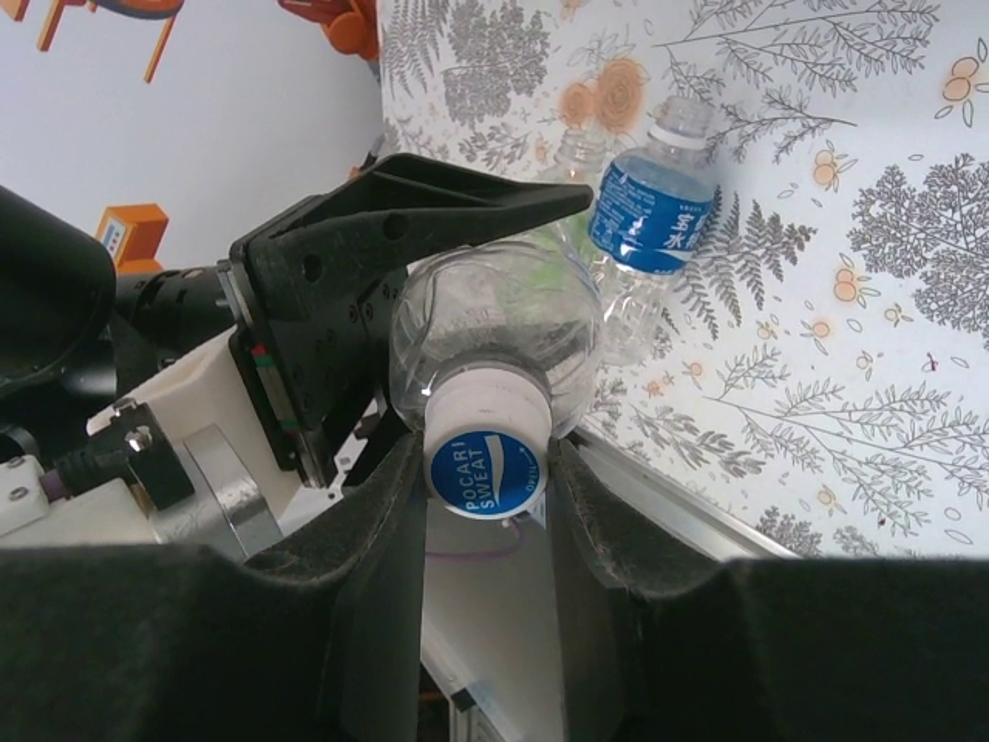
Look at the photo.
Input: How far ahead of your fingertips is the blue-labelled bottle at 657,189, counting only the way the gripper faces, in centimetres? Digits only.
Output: 20.2
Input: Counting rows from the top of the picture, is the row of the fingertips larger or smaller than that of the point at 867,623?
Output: smaller
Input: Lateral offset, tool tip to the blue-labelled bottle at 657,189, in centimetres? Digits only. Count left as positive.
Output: -8.6
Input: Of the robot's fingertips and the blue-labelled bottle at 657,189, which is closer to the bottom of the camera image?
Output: the robot's fingertips
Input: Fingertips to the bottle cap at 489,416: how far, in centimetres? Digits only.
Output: 1.5
